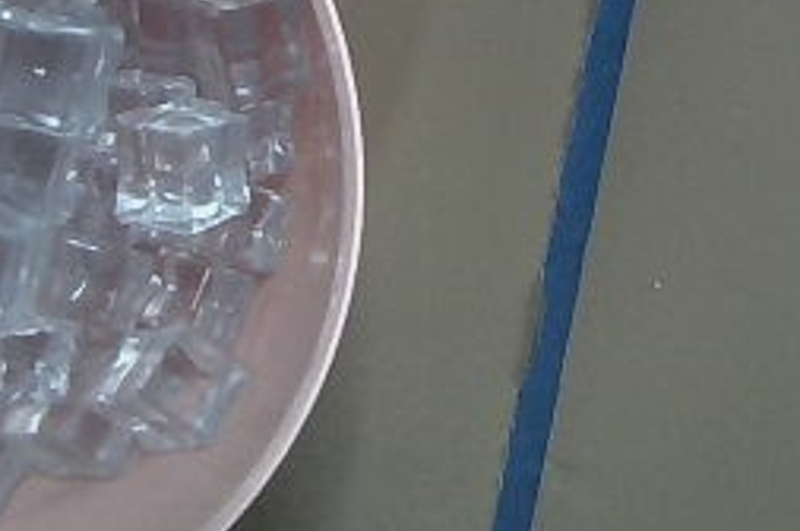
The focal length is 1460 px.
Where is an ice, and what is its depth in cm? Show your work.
Location: (181, 156)
Edge pixels: (118, 165), (245, 165)
Size in pixels = 245 - 118 = 127 px
Real size ≈ 2.7 cm
Depth = focal length × real size / size in pixels = 1460 × 2.7 / 127 = 31.0 cm
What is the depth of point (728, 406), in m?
0.376
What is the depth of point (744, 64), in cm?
36.9
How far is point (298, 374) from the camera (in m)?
0.289
